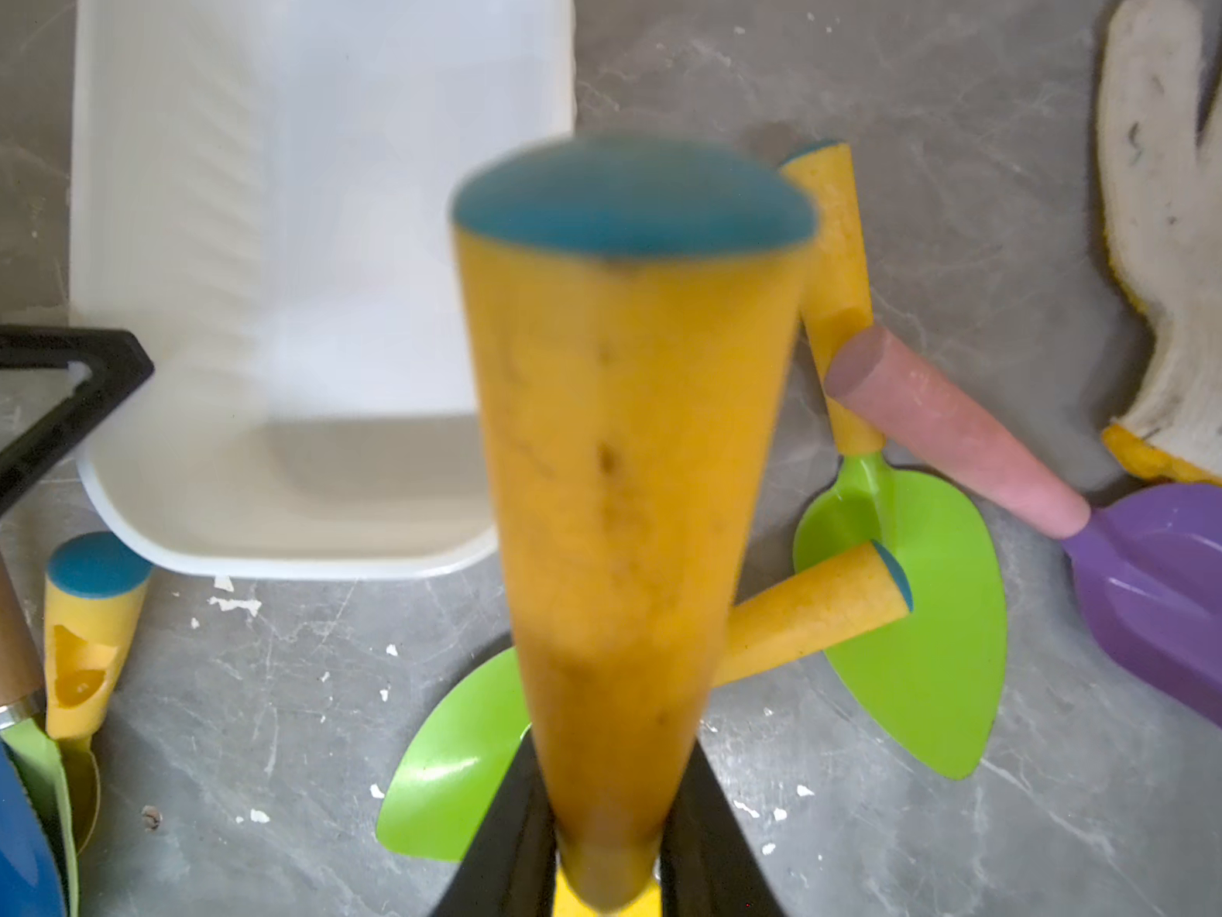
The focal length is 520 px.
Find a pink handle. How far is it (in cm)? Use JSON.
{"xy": [886, 382], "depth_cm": 16.4}
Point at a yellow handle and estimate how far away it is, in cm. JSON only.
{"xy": [96, 573], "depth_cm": 16.8}
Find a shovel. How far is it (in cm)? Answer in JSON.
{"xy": [1200, 576], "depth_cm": 18.6}
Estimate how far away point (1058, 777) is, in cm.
19.9
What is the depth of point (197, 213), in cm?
19.9
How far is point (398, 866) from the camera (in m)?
0.22
